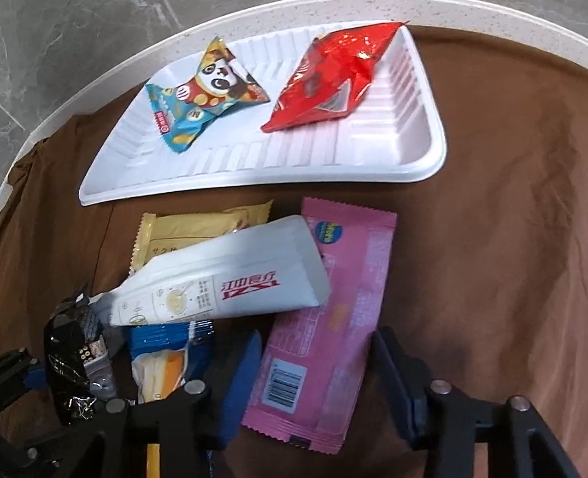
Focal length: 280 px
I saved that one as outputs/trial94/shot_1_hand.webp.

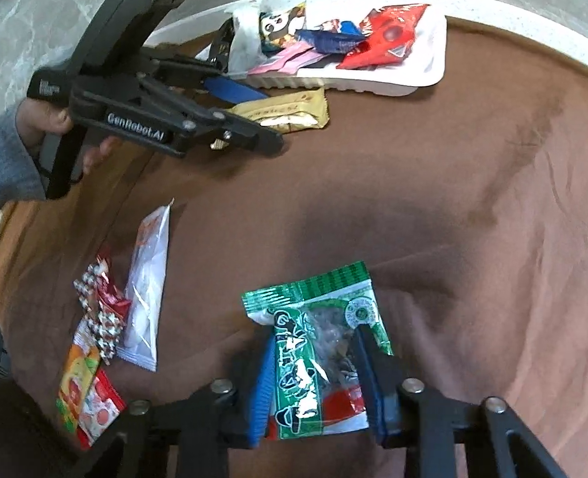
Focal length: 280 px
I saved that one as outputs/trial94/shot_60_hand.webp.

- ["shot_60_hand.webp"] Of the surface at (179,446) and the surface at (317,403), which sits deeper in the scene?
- the surface at (317,403)
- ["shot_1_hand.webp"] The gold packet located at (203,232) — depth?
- approximately 0.151 metres
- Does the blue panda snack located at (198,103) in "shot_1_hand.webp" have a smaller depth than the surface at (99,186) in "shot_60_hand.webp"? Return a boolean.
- true
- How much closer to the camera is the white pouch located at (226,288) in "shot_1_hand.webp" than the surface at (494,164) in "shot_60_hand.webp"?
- 0.031 metres
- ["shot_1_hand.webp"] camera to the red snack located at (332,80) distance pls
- approximately 0.143 metres
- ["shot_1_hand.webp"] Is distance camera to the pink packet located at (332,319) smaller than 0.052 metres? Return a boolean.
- false
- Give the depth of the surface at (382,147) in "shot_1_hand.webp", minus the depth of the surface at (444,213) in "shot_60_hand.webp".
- 0.022 metres
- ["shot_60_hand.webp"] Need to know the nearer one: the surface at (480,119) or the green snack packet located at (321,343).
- the green snack packet located at (321,343)
